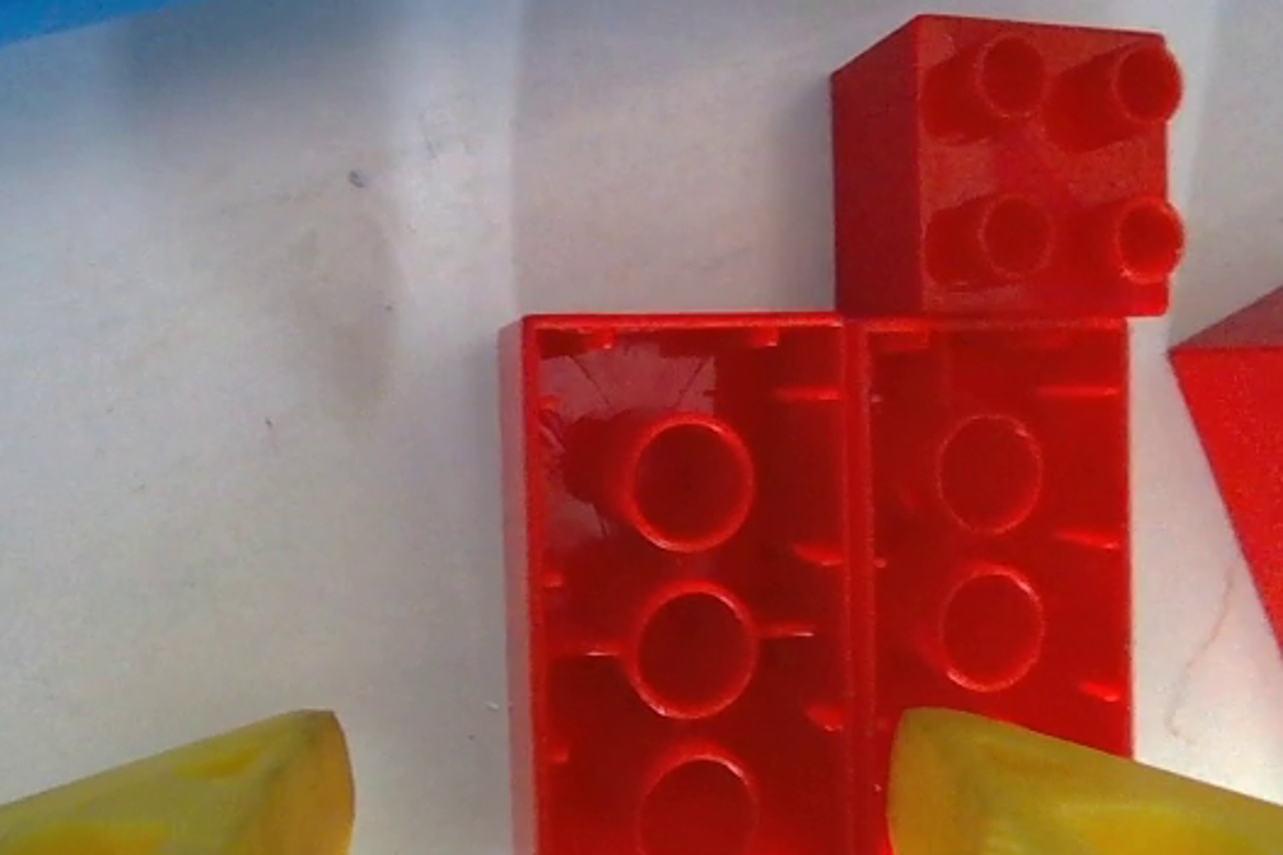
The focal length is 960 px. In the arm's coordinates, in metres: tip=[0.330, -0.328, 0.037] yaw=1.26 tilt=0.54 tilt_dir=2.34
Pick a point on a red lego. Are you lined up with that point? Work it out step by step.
Red lego: pixel (999, 147)
Going straight down, the gripper lands at: (618, 759)
Error right in the image: about 0.039 m
Error up in the image: about 0.060 m
Image right, in the arm's axes = (cos(yaw), sin(yaw)) = (cos(1.26), sin(1.26)) = (0.306, 0.952)
Image up, in the arm's axes = (-sin(yaw), cos(yaw)) = (-0.952, 0.306)
Move = error right * image right + error up * image up = 0.039 * (0.306, 0.952) + 0.060 * (-0.952, 0.306) = (-0.045, 0.055) m
Goal = tip + move = (0.330, -0.328) + (-0.045, 0.055) = (0.285, -0.273) m
Distance to move = sqrt((-0.045)^2 + 0.055^2) = 0.071 m
Lined up (within 0.02 m)? 0.071 >= 0.02, so no
